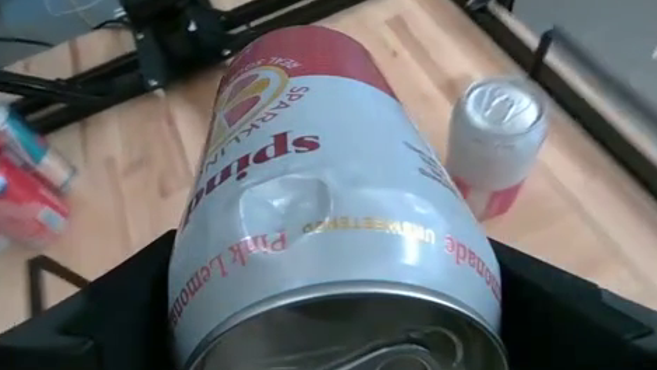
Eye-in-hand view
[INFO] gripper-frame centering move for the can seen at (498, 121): Right 0.128 metres, then down 0.021 metres.
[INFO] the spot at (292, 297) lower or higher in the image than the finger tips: Lower.
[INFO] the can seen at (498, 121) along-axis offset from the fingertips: 0.206 metres.
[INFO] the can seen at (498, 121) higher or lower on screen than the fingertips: Higher.
